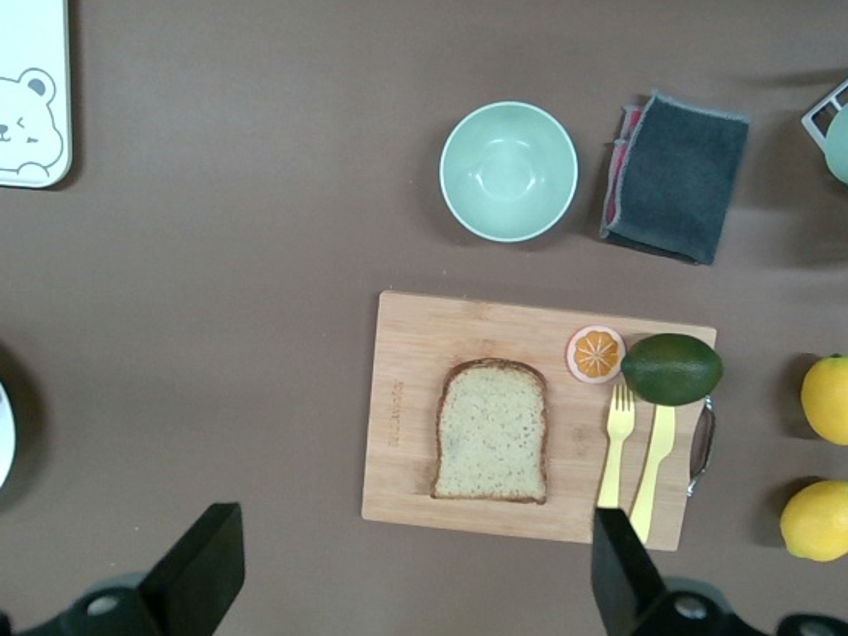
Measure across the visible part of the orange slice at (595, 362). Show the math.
Physical span ≈ 5.6 cm
Edge pixels: (595, 326), (595, 383)
Span in pixels = 383 − 326 = 57 px
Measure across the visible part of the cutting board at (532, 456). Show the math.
Physical span ≈ 23.8 cm
Edge pixels: (524, 537), (548, 309)
Span in pixels = √((548 − 524)² + (537 − 309)²) = 229 px
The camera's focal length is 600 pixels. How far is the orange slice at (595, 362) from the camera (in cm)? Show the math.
Depth = focal length × physical span / span in pixels = 600 × 5.6 / 57 = 58.9 cm
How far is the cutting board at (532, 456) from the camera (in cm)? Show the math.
Depth = focal length × physical span / span in pixels = 600 × 23.8 / 229 = 62.4 cm
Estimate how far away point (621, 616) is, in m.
0.120
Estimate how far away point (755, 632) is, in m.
0.106
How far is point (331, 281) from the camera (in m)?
0.587
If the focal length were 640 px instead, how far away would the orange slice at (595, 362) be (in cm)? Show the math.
Depth = focal length × physical span / span in pixels = 640 × 5.6 / 57 = 62.9 cm
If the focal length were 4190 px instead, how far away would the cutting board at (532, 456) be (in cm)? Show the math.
Depth = focal length × physical span / span in pixels = 4190 × 23.8 / 229 = 435.5 cm
